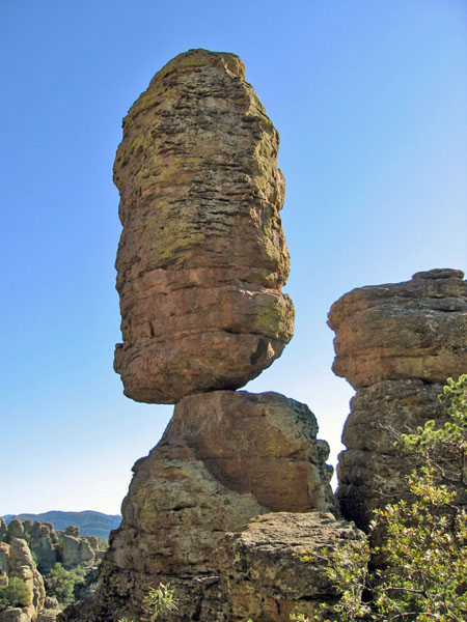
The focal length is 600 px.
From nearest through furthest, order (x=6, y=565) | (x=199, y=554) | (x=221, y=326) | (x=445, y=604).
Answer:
(x=445, y=604) < (x=199, y=554) < (x=221, y=326) < (x=6, y=565)

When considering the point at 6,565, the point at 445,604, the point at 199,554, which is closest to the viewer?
the point at 445,604

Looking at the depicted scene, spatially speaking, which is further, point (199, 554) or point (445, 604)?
point (199, 554)

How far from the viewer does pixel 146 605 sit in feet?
42.6

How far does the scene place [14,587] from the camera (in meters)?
39.7

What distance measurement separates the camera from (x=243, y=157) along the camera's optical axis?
17.1 metres

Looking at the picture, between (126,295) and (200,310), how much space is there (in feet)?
9.45

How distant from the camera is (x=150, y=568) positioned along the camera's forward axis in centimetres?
1341

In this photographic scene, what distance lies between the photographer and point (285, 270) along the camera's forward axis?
17.6 metres

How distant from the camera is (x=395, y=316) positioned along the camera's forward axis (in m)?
16.2

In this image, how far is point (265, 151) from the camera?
1780cm

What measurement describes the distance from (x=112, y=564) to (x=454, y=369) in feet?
32.5

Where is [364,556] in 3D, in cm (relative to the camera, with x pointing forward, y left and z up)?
(1022, -222, -415)

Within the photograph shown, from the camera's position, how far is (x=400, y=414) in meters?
15.2

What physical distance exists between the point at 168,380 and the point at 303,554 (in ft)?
23.9

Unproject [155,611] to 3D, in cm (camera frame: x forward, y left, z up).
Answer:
(1221, 158, -608)

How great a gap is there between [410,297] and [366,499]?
5.69 metres

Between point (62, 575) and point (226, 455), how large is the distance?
50077mm

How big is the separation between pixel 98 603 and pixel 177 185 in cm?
1083

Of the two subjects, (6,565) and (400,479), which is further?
(6,565)

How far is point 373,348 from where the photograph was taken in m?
16.2

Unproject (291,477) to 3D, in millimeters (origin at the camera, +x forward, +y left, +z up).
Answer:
(14734, -1406, -4065)

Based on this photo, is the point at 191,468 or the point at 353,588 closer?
the point at 353,588
